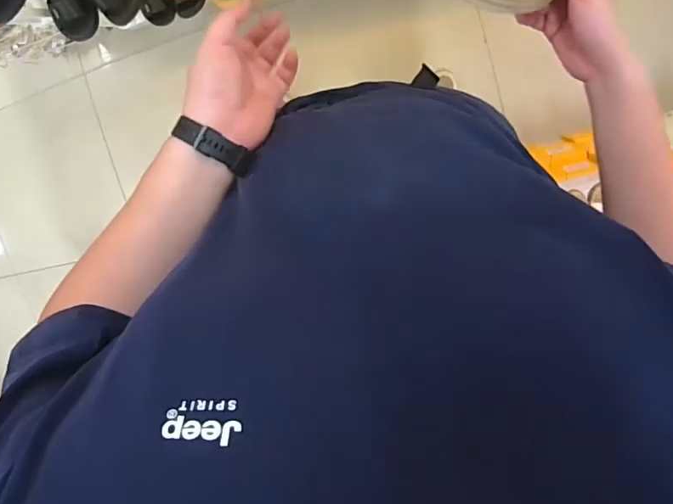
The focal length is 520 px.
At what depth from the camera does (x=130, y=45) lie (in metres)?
1.504

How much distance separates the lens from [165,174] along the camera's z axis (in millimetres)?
385

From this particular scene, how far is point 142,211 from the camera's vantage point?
0.383 metres

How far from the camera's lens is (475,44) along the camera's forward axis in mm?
1455

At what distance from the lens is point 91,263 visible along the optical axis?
0.386 meters

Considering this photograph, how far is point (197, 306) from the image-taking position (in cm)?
28.7

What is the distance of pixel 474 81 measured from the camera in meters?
1.507

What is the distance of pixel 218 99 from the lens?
1.253 feet

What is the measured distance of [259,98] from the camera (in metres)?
0.424
